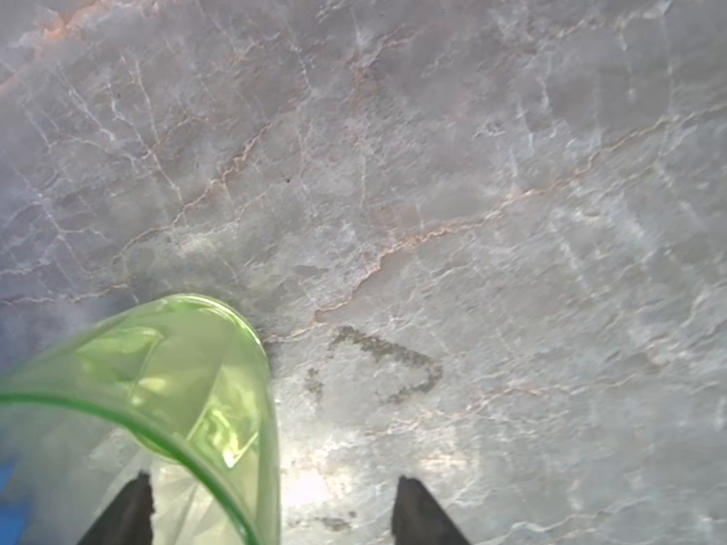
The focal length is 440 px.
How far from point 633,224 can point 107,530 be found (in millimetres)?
170

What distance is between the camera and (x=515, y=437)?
0.181 metres

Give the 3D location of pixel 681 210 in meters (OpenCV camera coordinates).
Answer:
(0.099, -0.019, 0.166)

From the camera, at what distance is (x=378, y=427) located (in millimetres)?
176

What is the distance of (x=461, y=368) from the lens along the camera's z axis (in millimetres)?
173

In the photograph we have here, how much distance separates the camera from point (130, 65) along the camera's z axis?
13.6cm

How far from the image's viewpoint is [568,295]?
0.170 metres

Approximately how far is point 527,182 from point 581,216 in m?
0.021

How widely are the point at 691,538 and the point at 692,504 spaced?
0.014 metres

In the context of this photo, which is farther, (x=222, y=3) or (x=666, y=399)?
(x=666, y=399)

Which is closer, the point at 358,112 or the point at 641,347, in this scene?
the point at 358,112

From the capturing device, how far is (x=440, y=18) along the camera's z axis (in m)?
0.144

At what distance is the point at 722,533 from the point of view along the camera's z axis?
19.8 cm

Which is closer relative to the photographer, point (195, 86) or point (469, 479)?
point (195, 86)

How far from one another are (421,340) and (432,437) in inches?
1.44

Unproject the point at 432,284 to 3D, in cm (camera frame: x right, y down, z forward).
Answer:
(2.2, 0.4, 16.4)

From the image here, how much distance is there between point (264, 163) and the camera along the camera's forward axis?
0.148 metres

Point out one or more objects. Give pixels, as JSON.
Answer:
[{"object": "green tumbler", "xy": [180, 418]}]
